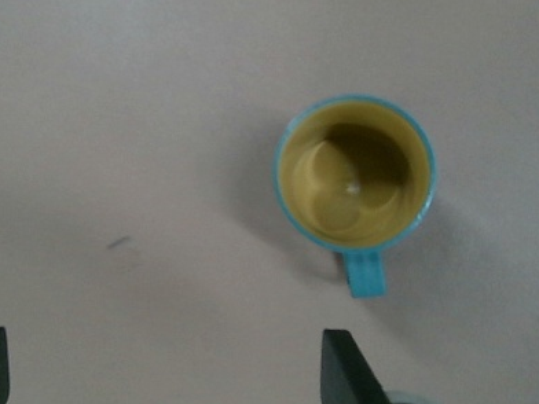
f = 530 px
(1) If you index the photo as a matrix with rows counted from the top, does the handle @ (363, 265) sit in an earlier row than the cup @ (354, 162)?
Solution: no
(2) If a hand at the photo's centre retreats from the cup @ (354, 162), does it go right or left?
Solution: left
